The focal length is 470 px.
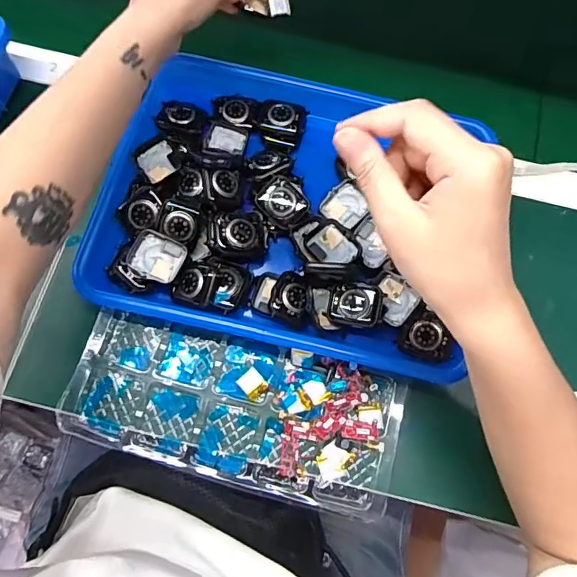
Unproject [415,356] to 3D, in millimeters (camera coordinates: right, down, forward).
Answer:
(103, 55, 384)

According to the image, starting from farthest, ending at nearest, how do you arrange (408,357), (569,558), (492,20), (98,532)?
(492,20)
(98,532)
(408,357)
(569,558)

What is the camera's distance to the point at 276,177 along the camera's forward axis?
0.403 m

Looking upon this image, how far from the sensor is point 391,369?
1.271ft

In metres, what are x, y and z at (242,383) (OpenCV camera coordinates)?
(-0.037, 0.077, 0.385)

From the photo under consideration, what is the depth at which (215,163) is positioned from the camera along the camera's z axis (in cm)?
38.7

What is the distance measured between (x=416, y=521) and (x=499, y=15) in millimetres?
929

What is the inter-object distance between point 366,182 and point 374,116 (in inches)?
1.28

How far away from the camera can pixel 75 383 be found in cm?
38.4

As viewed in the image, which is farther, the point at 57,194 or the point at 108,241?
the point at 108,241

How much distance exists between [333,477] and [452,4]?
941mm

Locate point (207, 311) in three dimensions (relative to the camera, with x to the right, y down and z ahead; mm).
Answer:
(-64, 18, 375)

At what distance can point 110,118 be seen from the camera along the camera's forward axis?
1.097 ft

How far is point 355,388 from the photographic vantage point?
1.267ft

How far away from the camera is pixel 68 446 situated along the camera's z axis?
570 mm

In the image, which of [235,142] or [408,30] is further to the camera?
[408,30]

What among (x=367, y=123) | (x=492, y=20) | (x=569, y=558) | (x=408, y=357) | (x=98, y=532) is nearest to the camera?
(x=367, y=123)

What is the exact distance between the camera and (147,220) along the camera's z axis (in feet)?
1.288

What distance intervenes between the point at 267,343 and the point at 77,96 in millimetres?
228

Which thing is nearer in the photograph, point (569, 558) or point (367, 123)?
point (367, 123)

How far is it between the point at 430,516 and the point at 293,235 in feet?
1.883

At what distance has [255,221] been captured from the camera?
1.291 feet

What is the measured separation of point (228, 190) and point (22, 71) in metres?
0.253
